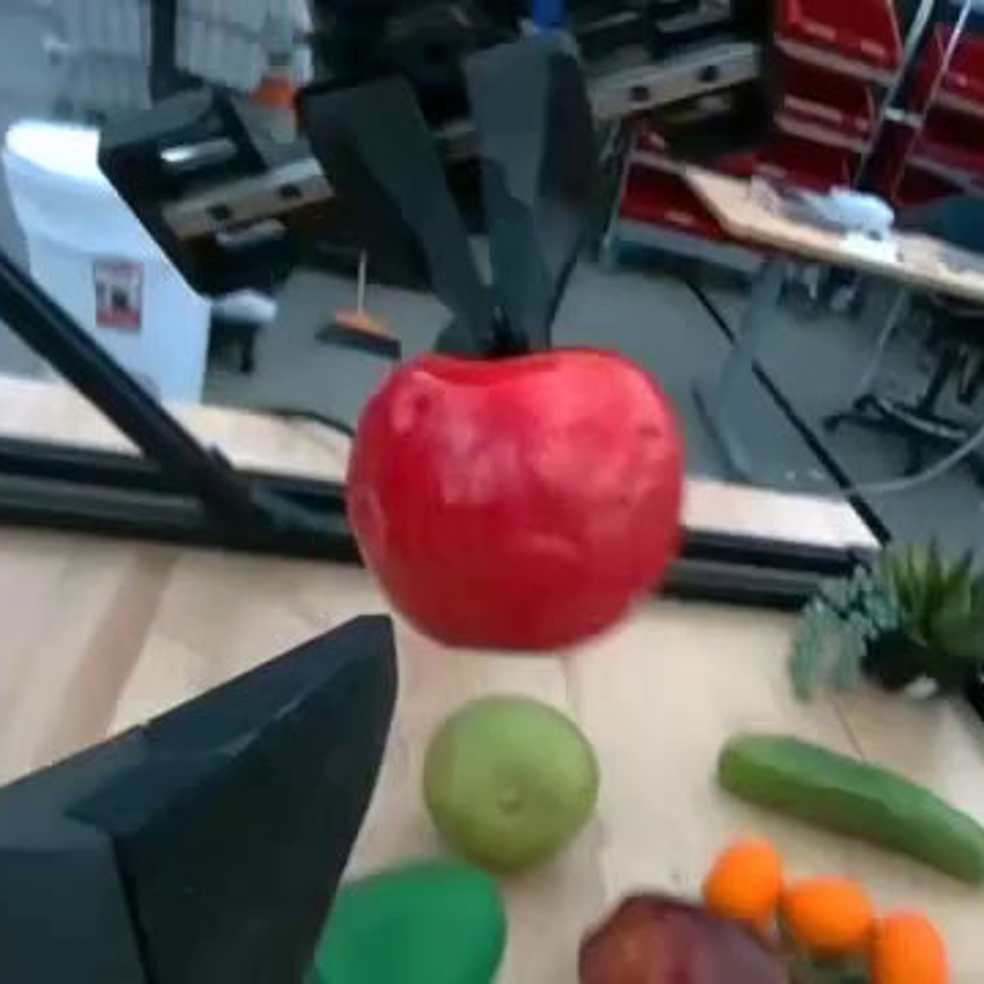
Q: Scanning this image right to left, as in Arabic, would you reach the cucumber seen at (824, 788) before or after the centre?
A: before
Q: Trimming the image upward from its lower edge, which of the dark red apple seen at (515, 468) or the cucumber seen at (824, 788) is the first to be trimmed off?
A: the cucumber
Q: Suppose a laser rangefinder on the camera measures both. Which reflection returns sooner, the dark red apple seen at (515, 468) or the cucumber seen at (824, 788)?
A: the dark red apple
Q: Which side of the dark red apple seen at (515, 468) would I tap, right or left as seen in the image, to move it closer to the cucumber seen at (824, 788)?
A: left
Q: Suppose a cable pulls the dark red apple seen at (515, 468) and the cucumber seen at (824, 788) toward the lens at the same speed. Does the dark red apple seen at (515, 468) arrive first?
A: yes
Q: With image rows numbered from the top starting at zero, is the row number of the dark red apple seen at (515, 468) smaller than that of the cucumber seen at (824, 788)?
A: yes
